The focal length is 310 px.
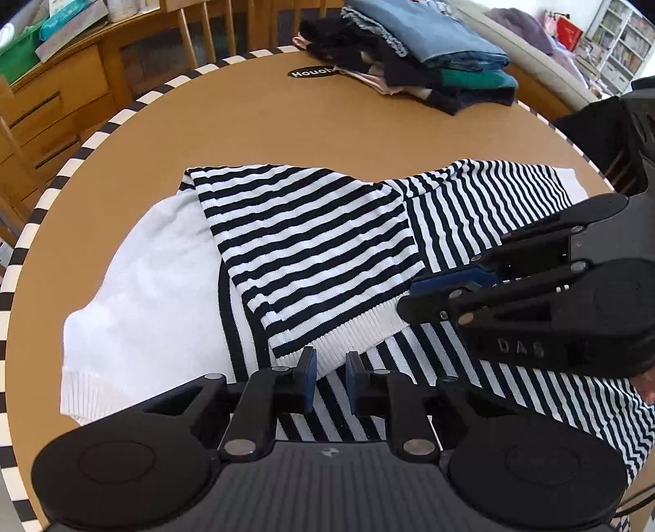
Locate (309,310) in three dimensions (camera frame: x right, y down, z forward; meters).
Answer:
(-0.013, 0.015, 0.186)

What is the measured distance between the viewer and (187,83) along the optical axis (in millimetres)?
303

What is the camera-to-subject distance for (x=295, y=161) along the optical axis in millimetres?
247

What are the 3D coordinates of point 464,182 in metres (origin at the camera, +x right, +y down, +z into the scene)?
(0.130, -0.101, 0.265)

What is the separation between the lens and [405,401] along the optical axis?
3.23 inches

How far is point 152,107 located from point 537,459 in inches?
16.82

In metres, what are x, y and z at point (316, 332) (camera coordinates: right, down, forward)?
(-0.008, 0.027, 0.181)

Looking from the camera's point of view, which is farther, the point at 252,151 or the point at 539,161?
the point at 539,161

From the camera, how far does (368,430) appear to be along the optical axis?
16.1 cm

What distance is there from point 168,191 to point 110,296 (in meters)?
0.098

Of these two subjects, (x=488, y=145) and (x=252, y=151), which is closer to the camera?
(x=252, y=151)

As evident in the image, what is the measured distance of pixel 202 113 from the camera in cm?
27.2

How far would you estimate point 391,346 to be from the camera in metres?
0.187

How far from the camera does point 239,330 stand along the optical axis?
17.6 centimetres

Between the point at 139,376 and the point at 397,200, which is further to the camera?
the point at 397,200

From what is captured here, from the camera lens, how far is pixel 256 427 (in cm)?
6.8

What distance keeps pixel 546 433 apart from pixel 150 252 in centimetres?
23.5

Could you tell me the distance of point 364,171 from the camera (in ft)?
0.824

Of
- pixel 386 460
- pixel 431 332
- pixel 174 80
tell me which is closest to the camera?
pixel 386 460

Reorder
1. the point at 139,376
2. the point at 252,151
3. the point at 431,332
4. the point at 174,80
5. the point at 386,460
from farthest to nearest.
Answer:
the point at 174,80, the point at 252,151, the point at 431,332, the point at 139,376, the point at 386,460

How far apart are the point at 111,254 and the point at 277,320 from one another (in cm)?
14.2

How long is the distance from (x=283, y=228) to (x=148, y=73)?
63.6cm

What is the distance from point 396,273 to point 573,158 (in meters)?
0.470
